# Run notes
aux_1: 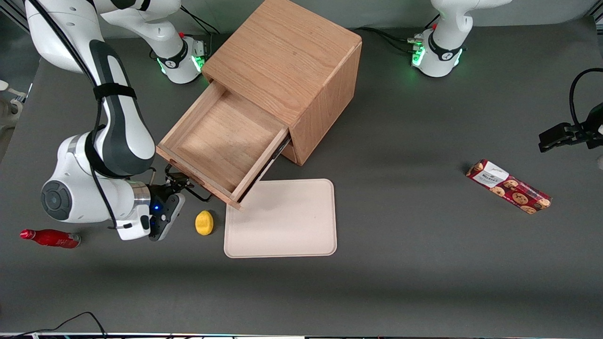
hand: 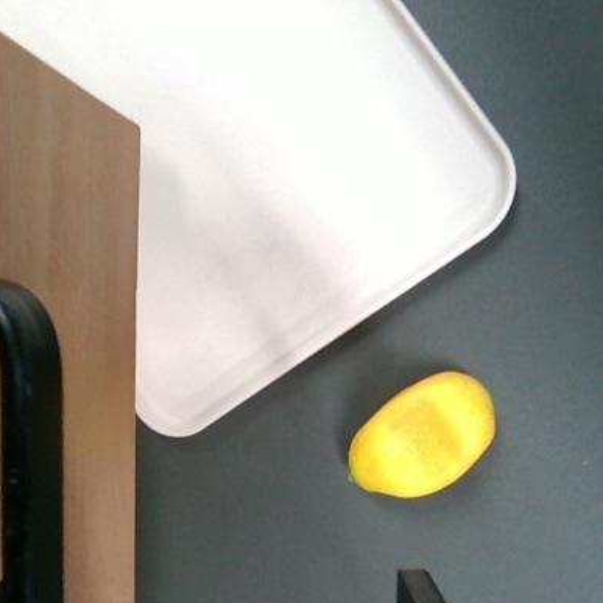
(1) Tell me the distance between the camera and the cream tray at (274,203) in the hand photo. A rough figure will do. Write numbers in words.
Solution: Thirty-six centimetres
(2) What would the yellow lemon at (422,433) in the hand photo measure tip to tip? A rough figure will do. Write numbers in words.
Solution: Eight centimetres
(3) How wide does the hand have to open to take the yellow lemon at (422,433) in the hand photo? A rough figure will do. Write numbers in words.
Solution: Five centimetres
